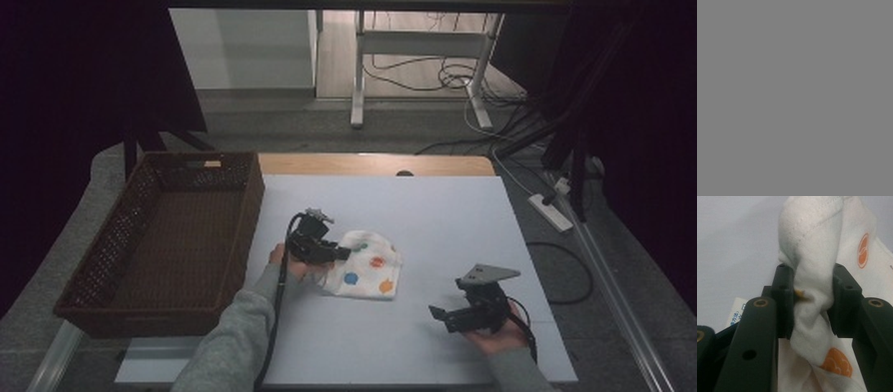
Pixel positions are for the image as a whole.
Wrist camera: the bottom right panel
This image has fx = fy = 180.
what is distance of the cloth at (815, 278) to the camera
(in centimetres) 9.1
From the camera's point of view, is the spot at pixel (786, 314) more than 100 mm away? Nope
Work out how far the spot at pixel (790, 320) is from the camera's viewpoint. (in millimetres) 87
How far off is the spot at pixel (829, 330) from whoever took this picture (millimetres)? 94
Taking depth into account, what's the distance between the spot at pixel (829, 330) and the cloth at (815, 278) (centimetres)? 2.9
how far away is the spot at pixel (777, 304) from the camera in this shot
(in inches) 3.3
